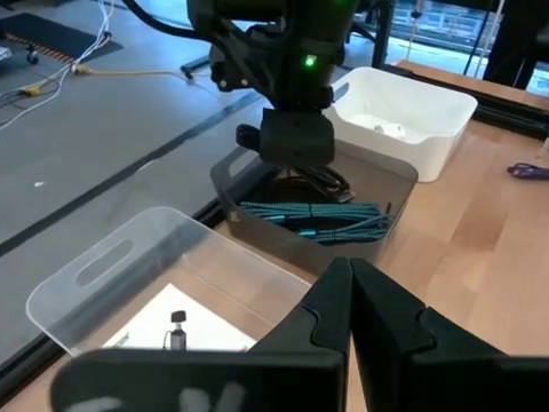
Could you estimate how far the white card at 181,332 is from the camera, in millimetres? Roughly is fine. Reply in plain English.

The white card at 181,332 sits about 327 mm away.

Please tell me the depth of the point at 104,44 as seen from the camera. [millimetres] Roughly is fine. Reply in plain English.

3302 mm from the camera.

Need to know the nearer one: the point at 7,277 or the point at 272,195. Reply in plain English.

That would be the point at 272,195.

